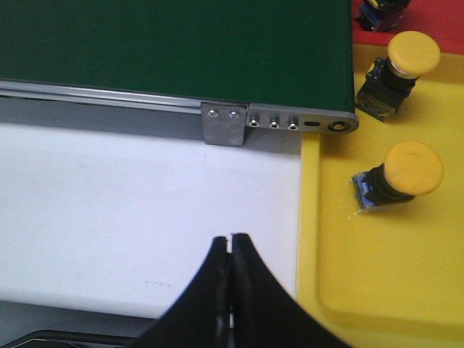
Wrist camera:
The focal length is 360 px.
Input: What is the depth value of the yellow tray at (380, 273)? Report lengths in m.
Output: Somewhere near 0.281 metres.
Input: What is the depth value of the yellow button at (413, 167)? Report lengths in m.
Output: Somewhere near 0.233 metres.
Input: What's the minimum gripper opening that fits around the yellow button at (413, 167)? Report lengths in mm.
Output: Around 36 millimetres, I'd say.
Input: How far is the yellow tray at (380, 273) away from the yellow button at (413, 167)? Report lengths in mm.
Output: They're about 96 millimetres apart.
